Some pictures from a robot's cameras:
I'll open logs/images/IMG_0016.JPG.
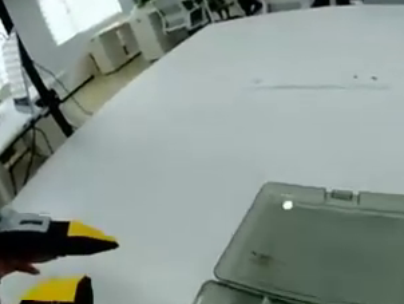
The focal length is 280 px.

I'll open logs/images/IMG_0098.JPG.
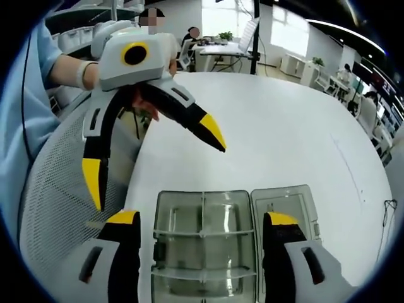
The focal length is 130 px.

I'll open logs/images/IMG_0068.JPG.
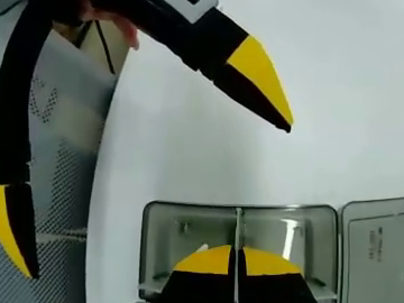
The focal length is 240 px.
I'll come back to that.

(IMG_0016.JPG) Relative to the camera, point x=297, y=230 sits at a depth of 23.2 centimeters.
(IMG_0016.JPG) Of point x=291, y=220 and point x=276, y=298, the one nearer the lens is point x=276, y=298.
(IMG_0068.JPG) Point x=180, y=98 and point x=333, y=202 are 16.3 centimeters apart.
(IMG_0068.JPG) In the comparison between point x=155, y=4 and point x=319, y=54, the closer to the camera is point x=155, y=4.
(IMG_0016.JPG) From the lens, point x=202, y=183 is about 37.4 centimeters away.
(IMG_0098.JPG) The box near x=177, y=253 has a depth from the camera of 14.7 centimeters.
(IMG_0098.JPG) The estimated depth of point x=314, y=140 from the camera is 27.7 centimeters.
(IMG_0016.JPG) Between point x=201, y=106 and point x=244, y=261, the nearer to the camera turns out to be point x=244, y=261.
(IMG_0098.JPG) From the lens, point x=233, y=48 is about 64.9 centimeters away.
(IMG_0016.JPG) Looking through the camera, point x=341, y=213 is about 22.6 centimeters away.
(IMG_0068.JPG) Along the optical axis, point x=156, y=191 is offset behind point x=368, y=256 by 7.7 centimeters.
